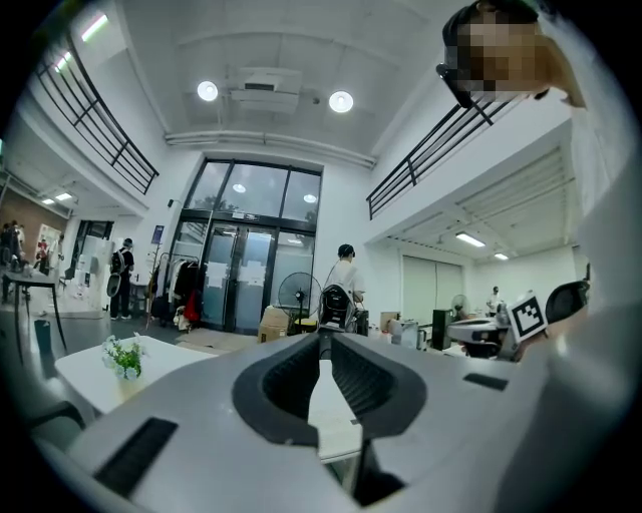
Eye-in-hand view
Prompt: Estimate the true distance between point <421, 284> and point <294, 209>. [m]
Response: 4.18

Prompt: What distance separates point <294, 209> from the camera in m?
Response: 3.74

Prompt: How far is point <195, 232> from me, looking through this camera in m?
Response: 3.07

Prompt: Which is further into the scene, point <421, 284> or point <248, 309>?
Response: point <421, 284>

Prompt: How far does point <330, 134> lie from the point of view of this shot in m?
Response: 3.78

